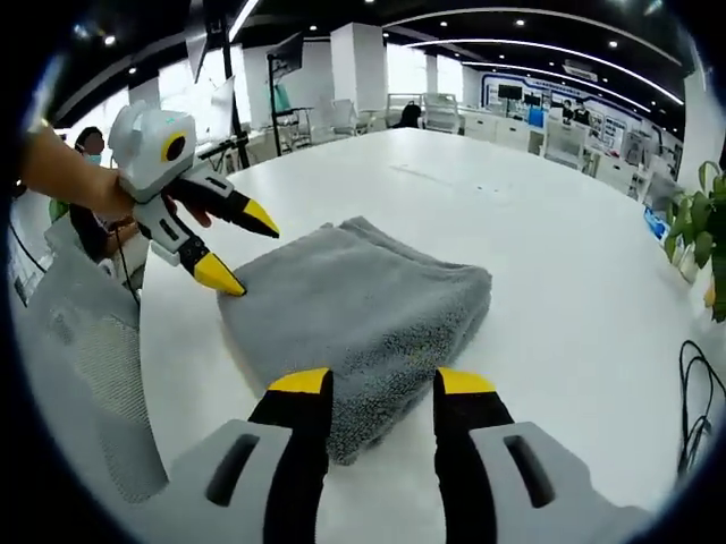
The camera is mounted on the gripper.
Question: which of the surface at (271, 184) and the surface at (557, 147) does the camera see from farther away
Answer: The surface at (557, 147)

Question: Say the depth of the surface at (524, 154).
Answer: 712mm

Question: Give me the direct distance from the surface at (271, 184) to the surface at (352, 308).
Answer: 482mm

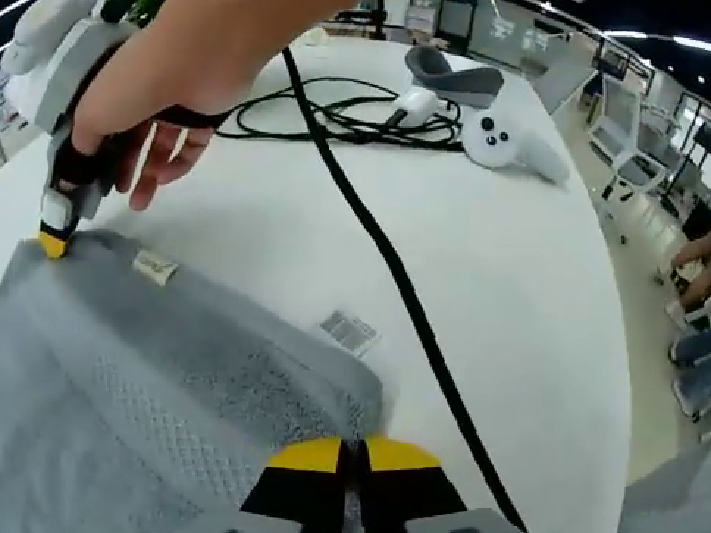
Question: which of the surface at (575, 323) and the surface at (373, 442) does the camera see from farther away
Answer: The surface at (575, 323)

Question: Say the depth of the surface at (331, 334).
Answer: 158mm

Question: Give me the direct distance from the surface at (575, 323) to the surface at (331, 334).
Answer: 167mm

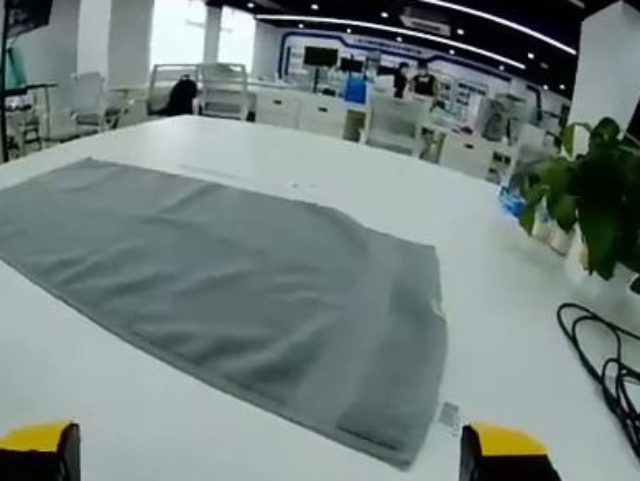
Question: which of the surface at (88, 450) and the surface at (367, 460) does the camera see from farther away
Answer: The surface at (367, 460)

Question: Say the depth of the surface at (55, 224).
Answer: 365mm

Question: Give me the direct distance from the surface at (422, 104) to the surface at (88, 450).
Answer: 2912mm

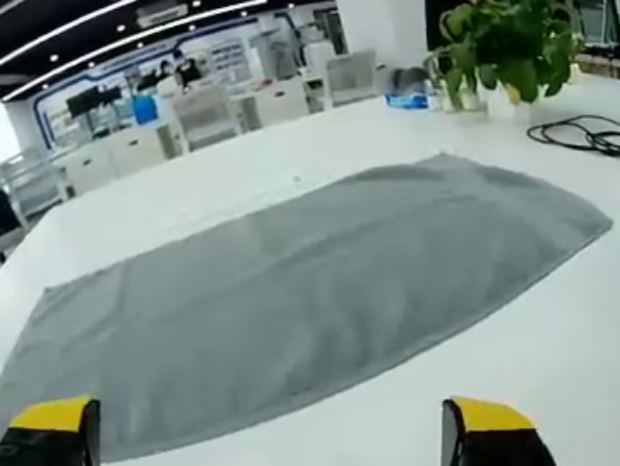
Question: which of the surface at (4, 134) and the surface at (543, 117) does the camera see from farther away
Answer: The surface at (4, 134)

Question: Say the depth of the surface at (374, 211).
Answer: 470mm

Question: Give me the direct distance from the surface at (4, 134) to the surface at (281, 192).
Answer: 7037mm

